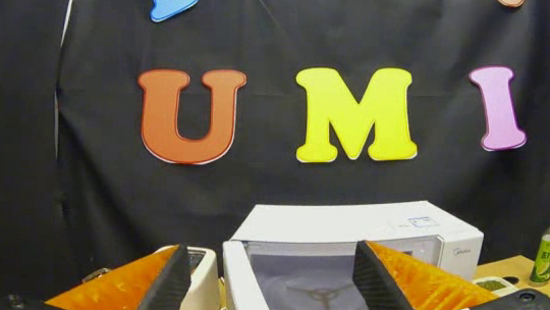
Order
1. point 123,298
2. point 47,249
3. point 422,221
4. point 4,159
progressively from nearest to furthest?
point 123,298, point 422,221, point 4,159, point 47,249

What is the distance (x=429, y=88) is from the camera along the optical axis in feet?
2.697

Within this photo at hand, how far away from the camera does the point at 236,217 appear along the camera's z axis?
0.832 m

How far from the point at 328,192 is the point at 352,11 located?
58.4cm

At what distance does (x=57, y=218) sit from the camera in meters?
0.762

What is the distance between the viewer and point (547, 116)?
76.2cm

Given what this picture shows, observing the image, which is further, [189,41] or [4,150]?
[189,41]

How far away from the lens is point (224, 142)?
0.838 m

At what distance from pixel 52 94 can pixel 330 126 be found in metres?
0.779

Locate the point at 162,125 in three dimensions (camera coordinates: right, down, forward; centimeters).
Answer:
(-30.0, -8.1, 83.0)

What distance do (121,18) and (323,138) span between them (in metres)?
0.713

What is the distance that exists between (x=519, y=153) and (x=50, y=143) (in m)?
1.350

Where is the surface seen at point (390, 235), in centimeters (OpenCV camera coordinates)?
(17.5, 14.4, 46.8)

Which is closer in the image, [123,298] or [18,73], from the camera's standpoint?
[123,298]

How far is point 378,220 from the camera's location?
1.791 ft

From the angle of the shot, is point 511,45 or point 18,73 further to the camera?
point 511,45

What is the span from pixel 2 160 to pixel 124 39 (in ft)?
1.721

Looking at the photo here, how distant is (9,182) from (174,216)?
0.459 meters

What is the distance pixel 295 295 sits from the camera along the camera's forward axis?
498 millimetres

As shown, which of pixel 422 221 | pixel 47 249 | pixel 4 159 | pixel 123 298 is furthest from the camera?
pixel 47 249

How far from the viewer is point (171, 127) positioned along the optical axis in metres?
0.832

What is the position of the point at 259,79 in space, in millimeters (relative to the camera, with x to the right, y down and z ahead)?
(-43, -229, 848)

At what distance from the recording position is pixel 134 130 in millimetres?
824
